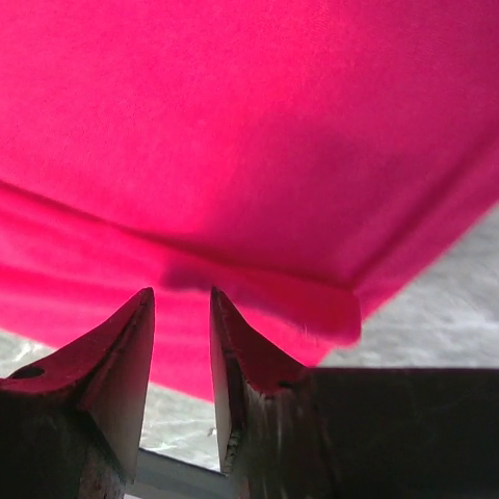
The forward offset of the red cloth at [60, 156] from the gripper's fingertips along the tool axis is 4 centimeters.
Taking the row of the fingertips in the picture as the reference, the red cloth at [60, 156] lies above it.
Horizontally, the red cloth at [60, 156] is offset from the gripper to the left.
